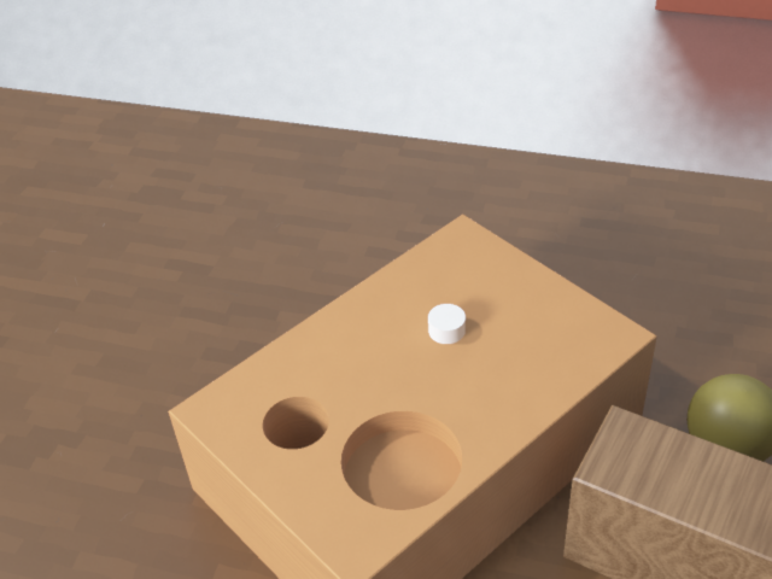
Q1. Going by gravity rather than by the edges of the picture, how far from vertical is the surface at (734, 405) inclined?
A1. 66 degrees.

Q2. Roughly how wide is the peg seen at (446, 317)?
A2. 0.015 m.

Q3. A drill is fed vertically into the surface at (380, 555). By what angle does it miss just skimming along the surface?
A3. 90 degrees.

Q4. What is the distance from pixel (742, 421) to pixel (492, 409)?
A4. 0.104 m.

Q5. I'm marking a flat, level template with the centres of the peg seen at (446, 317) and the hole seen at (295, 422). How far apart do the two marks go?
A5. 0.077 m.

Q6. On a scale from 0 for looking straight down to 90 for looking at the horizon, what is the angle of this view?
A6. 46 degrees.

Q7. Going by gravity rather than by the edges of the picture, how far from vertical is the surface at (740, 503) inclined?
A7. 90 degrees.

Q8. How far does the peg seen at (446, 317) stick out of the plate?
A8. 0.008 m.

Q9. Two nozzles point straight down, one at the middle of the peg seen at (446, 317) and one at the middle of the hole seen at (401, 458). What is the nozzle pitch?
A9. 0.069 m.

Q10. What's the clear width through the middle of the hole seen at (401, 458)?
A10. 0.046 m.

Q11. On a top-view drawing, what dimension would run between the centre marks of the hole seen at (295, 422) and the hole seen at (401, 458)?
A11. 0.046 m.

